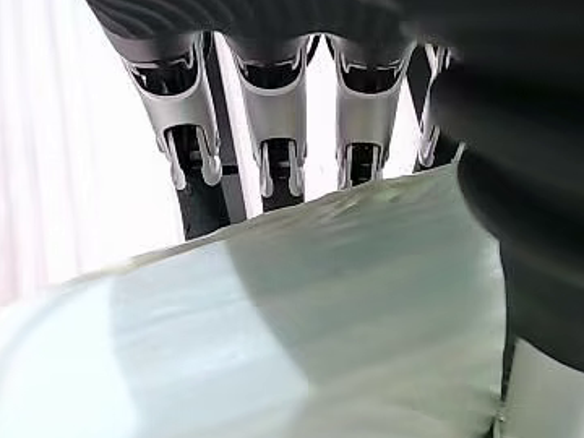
> What's the distance from my viewpoint to point [70, 161] (inches)? No need to be exact.
7 in.
> Say whether point [211, 185] sits closer to the lens than point [163, 396] does.
A: Yes
B: No
B
> Quick check: how far is point [31, 403] from point [163, 396] (inches)? No need to be exact.
1 in.
> What's the depth of point [46, 396] in this frame?
A: 5 in
B: 4 in
C: 3 in
D: 8 in
B
> Range to point [31, 403]?
A: 4 in
B: 6 in
A
